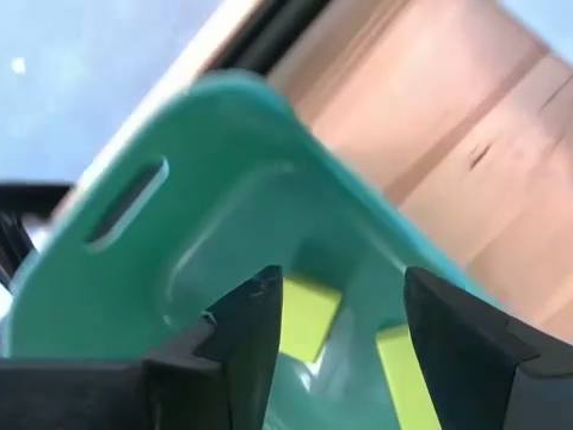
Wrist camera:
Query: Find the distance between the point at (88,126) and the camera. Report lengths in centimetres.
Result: About 122.9 cm
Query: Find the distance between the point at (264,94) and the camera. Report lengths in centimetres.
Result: About 12.4 cm
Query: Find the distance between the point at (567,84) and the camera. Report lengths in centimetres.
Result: About 16.7 cm
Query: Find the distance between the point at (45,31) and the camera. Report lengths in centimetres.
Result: About 126.0 cm
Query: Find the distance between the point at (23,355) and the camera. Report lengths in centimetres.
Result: About 14.9 cm
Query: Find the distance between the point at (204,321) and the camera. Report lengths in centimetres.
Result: About 7.3 cm
